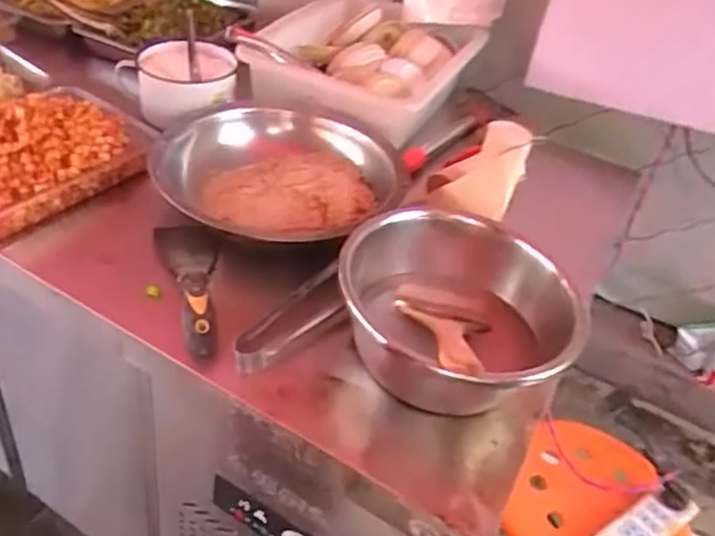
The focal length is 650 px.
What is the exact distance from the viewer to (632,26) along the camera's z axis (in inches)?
40.64

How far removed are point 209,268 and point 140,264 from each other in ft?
0.257

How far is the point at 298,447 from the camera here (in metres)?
0.566

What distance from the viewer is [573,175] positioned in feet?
3.492

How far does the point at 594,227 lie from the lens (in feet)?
3.578

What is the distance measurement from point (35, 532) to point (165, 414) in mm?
751

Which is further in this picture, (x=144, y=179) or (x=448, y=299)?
(x=144, y=179)

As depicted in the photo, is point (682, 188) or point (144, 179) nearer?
point (144, 179)

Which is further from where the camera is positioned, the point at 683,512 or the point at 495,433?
the point at 683,512

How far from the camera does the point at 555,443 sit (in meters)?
1.081

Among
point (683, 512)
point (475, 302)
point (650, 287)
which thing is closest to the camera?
point (475, 302)

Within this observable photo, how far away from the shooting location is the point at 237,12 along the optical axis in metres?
1.190

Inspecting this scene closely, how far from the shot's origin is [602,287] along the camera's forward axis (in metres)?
1.228

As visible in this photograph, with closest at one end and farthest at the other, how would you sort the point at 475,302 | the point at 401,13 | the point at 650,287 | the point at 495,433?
the point at 495,433, the point at 475,302, the point at 401,13, the point at 650,287

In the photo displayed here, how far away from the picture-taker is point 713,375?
3.990 ft

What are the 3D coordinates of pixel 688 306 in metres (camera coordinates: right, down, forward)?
(0.561, 0.065, 1.205)

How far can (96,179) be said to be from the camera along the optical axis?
2.413 ft

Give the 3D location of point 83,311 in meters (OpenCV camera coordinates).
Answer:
(-0.277, 0.044, 0.627)

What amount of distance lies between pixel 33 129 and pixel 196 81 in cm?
23.4

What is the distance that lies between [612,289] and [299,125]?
0.679 m

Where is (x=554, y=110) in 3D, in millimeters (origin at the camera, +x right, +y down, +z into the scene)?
(320, -261, 1120)

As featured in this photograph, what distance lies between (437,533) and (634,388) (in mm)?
860

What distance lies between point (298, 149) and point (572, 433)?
0.634m
